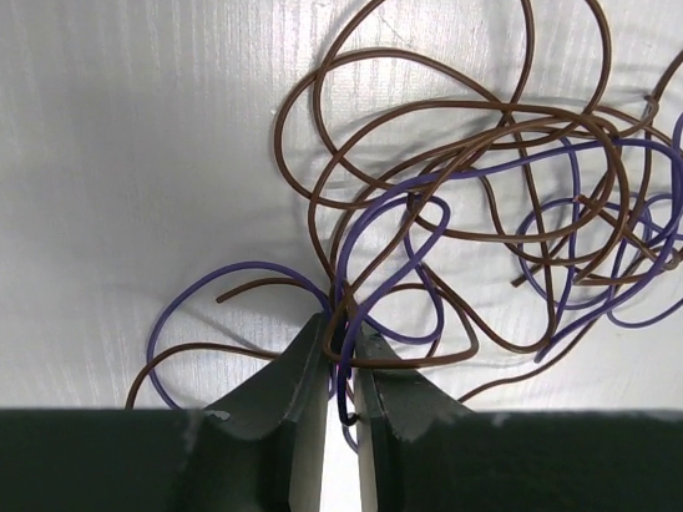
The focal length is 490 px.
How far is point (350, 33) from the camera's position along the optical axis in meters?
0.113

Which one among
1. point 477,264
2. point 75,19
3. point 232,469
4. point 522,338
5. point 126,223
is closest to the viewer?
point 232,469

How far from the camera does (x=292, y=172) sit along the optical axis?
124 millimetres

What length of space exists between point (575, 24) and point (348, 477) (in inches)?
6.64

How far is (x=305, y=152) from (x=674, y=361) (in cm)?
19.2

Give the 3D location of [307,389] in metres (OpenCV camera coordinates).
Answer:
(-0.007, 0.024, 0.087)

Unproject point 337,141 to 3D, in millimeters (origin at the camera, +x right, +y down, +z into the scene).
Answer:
(-2, -29, 124)

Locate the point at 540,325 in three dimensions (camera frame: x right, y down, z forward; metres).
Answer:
(0.071, 0.025, 0.174)

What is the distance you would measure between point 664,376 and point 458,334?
0.391 feet

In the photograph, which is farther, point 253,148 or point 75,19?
point 253,148

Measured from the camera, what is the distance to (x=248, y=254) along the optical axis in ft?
0.427

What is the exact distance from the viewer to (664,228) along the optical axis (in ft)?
0.506

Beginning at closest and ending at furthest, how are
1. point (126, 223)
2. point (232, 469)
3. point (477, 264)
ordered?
point (232, 469) < point (126, 223) < point (477, 264)

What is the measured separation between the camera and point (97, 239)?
0.380 ft

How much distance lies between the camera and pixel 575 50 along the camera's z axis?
13.2 cm

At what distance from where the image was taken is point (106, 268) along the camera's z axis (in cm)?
11.8

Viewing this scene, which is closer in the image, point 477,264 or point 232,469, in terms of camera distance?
point 232,469

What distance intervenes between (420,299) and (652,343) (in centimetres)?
11.7

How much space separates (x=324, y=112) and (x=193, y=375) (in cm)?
8.3

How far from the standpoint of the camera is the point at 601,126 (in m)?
0.137

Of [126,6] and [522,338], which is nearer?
[126,6]

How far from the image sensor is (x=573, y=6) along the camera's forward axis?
0.415 ft

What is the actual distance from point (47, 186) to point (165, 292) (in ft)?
0.121
